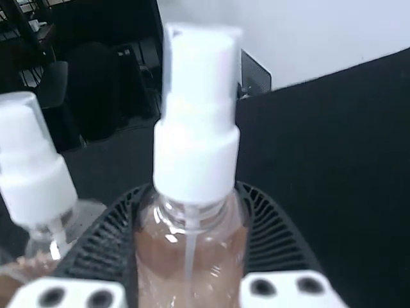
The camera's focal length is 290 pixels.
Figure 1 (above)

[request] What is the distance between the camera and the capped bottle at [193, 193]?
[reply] 97 millimeters
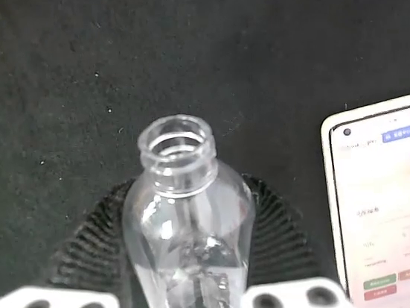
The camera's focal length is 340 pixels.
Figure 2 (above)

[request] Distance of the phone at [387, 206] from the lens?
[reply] 217 millimeters
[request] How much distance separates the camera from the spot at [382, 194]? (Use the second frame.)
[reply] 214 millimeters
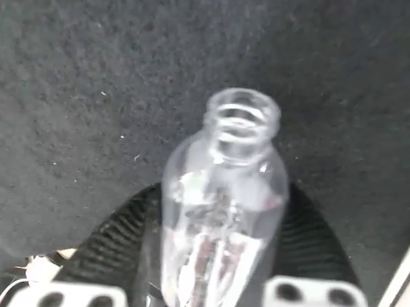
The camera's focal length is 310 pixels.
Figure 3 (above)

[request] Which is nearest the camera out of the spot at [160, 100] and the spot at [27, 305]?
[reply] the spot at [27, 305]
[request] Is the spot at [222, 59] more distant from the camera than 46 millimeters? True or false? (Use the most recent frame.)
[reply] true
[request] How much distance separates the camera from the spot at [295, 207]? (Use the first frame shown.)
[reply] 235 millimeters
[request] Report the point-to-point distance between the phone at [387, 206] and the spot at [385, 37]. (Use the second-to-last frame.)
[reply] 104 millimeters
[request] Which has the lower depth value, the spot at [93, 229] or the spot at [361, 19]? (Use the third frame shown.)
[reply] the spot at [361, 19]
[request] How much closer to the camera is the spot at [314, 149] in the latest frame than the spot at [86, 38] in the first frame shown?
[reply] 1262 millimeters
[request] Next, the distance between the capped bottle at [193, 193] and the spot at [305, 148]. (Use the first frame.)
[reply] 211 millimeters
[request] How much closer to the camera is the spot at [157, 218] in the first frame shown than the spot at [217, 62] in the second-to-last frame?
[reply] 76 millimeters
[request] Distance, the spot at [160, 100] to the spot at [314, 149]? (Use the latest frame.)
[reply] 57 millimeters
